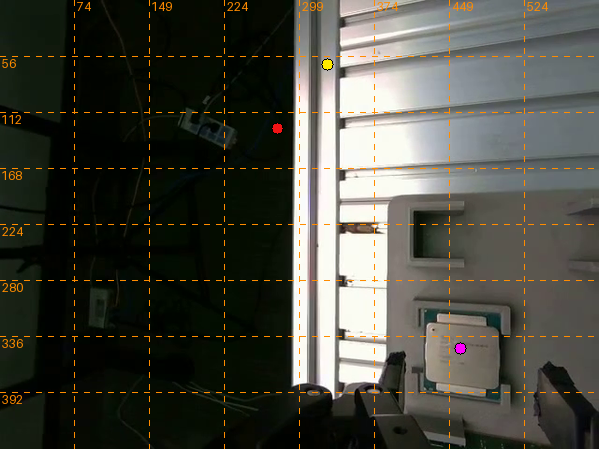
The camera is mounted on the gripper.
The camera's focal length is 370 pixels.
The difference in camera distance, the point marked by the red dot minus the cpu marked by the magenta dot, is 0.897 m.
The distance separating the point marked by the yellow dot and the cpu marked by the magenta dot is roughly 0.208 m.
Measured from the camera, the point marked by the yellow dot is 0.262 m away.
